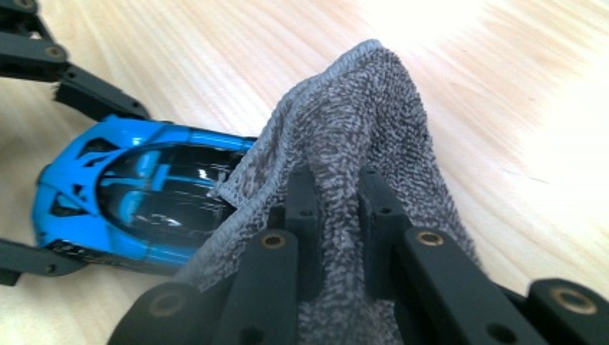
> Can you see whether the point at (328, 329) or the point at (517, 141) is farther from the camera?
The point at (517, 141).
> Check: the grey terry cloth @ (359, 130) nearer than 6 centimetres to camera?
No.
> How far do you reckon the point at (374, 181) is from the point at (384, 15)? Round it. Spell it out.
Eighteen centimetres.
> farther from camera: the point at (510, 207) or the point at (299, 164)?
The point at (510, 207).
